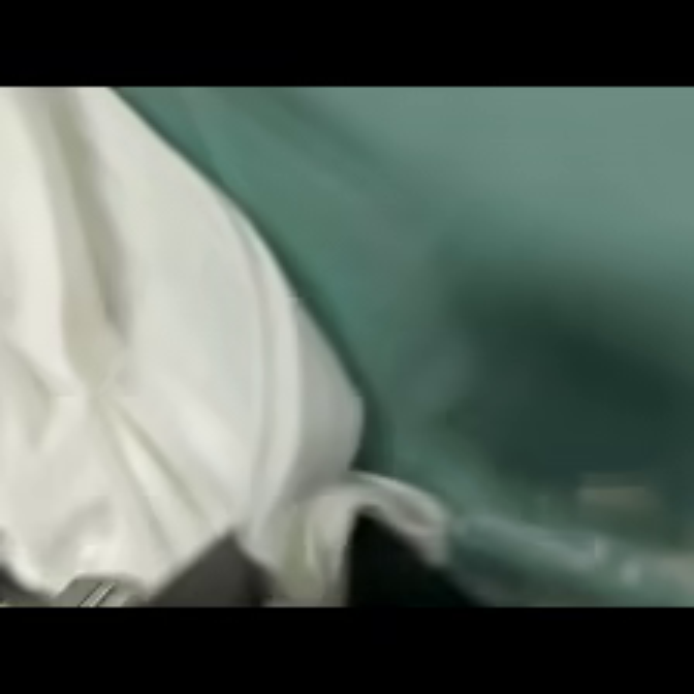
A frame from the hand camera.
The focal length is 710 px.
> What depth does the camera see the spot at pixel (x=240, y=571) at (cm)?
Around 14.7 cm
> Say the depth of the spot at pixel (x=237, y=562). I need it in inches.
Around 5.9 in
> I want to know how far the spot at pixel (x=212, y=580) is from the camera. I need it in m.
Around 0.141 m
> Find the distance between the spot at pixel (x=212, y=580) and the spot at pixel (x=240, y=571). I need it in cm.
Around 0.8 cm
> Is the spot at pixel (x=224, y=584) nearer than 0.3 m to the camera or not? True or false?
True
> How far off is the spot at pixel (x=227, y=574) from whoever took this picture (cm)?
Around 14.4 cm
